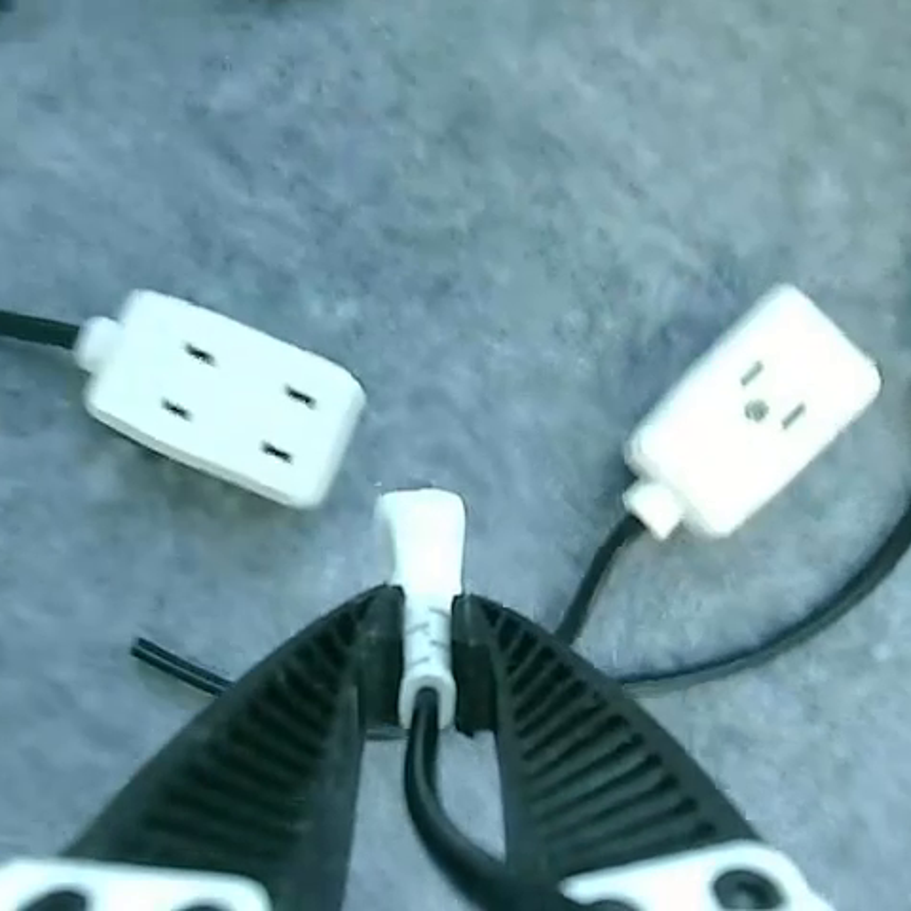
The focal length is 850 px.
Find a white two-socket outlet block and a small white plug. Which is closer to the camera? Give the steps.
White two-socket outlet block: at (223, 395), depth: about 17.2 cm
Small white plug: at (420, 541), depth: about 13.9 cm
Depths: 13.9 < 17.2
Answer: small white plug
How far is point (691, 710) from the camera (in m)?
0.189
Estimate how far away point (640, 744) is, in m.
0.096
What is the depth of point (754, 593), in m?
0.191
